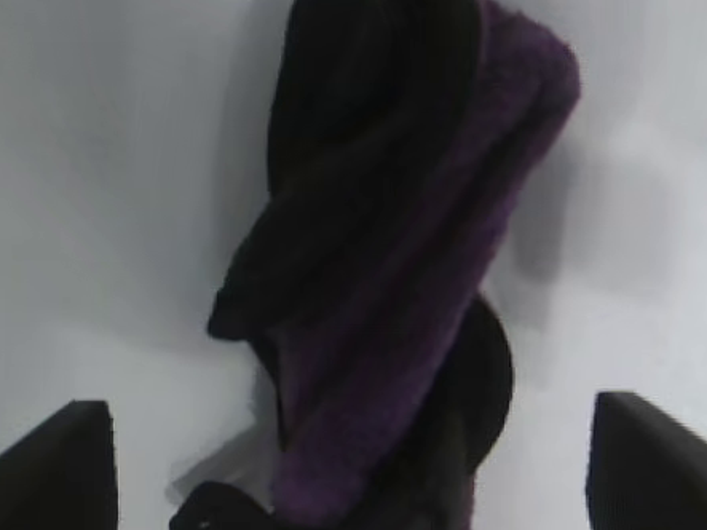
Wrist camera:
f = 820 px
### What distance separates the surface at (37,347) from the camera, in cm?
17.7 cm

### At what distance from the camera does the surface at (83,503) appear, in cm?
10.8 cm

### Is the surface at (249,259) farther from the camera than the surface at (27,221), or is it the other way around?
the surface at (27,221)

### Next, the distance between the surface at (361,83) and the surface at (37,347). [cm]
10.0 cm

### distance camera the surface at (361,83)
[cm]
12.1 cm

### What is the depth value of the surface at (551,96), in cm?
12.5 cm

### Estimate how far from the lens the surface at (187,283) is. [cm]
16.8 cm

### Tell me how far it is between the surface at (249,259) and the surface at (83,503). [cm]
4.6 cm

